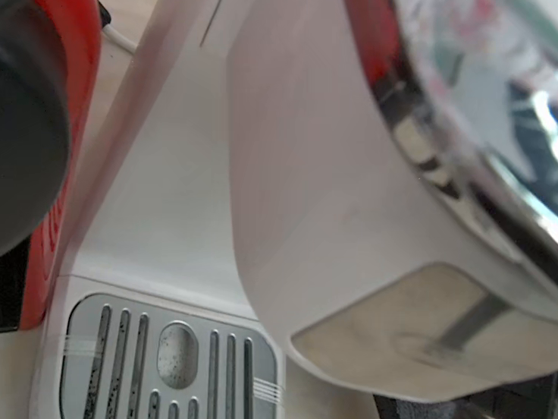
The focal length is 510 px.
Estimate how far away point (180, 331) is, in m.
0.25
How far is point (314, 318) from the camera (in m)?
0.10
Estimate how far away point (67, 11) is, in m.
0.10
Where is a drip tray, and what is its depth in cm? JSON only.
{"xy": [167, 385], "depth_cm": 22.5}
